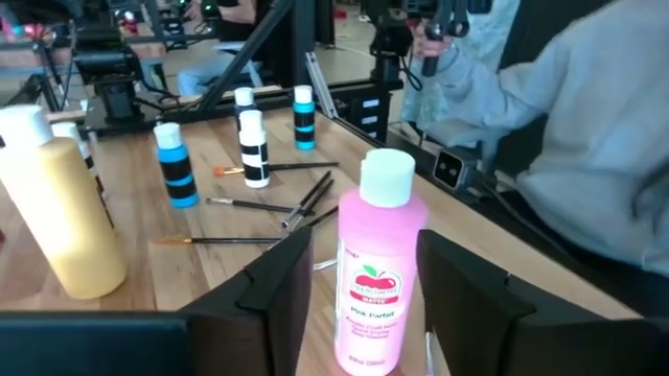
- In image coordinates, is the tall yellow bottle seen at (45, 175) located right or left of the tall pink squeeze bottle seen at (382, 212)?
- Left
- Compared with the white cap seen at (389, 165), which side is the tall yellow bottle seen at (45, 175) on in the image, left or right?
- Left
